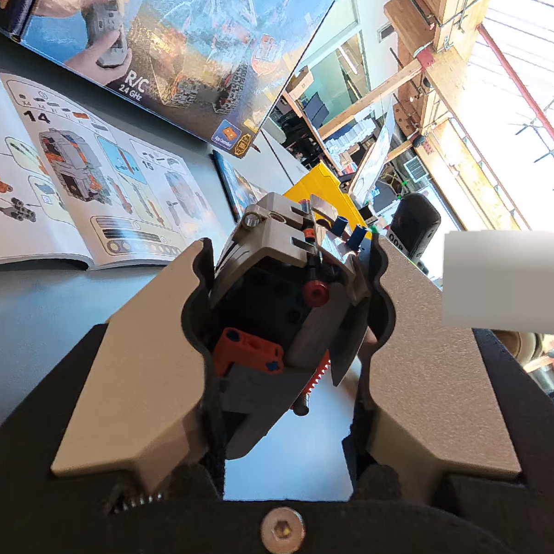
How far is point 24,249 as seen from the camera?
149mm

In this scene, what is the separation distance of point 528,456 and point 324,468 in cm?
25.7

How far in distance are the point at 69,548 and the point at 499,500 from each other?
0.06 metres

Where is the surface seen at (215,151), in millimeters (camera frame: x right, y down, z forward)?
(-78, -164, 483)

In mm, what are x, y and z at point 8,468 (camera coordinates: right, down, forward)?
(-44, 31, 64)

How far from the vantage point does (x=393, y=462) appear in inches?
2.69

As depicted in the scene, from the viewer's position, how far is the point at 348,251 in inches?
5.09

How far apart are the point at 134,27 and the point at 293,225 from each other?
0.21m

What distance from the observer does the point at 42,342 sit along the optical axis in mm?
151

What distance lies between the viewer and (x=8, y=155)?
166 mm

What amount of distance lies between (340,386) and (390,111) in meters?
1.48

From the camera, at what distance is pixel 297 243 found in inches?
4.77

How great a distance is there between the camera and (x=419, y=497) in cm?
6.6

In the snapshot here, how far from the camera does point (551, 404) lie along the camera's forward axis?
0.07 m

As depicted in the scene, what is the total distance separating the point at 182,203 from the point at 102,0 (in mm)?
144

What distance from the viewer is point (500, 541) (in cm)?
5.1

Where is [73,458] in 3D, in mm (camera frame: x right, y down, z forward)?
(-34, 31, 65)
